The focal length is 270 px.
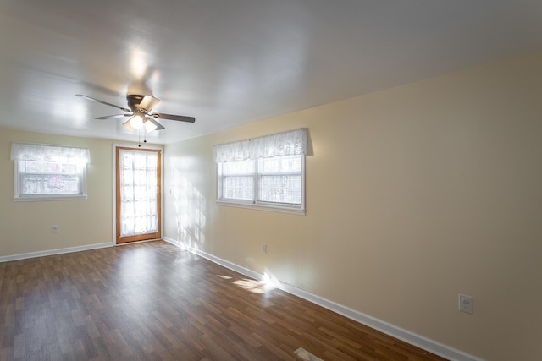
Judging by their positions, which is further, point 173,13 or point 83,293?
point 83,293

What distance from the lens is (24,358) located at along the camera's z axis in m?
2.17

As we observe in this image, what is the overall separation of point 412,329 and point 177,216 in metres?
4.87

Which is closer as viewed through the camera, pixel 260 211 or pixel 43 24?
pixel 43 24

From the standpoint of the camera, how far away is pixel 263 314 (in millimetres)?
2918

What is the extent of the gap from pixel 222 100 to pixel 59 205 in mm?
4356

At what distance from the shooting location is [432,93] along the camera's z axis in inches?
91.1

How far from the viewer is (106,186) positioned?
18.8 feet

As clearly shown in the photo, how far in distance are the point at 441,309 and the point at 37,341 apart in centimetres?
347

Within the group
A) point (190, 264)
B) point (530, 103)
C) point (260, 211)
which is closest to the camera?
point (530, 103)

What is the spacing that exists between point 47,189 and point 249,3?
5614 millimetres

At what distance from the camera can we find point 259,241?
12.9ft

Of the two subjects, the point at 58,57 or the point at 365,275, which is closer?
the point at 58,57

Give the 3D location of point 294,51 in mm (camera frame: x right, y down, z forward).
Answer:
(158, -879, 1848)

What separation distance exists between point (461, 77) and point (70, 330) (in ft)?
13.4

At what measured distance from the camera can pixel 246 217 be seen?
13.7 feet

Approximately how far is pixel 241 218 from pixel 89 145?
3.66 meters

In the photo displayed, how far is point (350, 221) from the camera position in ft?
9.36

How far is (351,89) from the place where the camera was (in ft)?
8.48

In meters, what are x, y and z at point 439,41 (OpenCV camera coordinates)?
(1.06, -0.88, 1.72)

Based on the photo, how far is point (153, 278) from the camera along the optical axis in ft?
13.0

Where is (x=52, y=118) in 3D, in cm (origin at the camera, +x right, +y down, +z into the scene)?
(-309, -88, 386)

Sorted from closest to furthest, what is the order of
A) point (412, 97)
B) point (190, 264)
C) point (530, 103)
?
point (530, 103)
point (412, 97)
point (190, 264)
